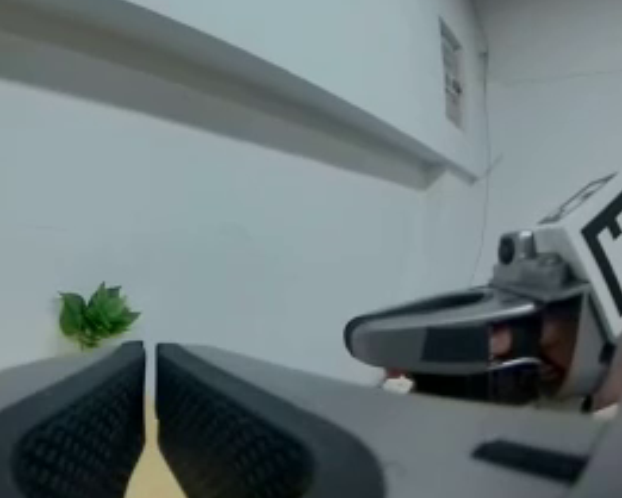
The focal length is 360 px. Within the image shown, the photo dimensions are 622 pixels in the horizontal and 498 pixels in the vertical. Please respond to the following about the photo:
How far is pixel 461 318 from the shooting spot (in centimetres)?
21.8

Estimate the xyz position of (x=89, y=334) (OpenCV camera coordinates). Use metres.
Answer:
(-0.435, 0.200, 0.655)

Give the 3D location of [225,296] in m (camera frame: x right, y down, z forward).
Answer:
(-0.230, 0.138, 1.009)

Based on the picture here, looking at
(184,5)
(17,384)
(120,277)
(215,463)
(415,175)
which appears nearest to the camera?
(17,384)

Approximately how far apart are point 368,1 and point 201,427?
4.877ft

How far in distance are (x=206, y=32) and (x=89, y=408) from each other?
2.455ft

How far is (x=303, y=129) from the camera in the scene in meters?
1.197

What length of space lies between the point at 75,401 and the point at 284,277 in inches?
45.32

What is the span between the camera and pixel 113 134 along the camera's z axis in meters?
0.652

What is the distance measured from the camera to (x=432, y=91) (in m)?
1.758

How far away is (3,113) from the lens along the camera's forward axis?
0.453 m

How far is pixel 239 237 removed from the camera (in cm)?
101.8

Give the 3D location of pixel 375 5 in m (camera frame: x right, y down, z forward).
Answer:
(0.313, -0.890, 1.257)

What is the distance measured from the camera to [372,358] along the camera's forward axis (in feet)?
0.755

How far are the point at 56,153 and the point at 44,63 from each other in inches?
7.55

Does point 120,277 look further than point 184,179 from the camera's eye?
No

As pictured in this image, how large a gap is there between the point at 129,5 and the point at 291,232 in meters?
0.849

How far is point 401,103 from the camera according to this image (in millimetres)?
1436

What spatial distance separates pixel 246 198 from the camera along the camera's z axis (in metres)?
1.018

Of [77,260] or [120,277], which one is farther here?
[120,277]

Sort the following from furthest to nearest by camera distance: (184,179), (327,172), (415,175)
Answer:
(415,175) > (327,172) > (184,179)

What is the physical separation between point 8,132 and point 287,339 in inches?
42.04

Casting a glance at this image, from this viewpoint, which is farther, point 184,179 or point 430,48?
point 430,48
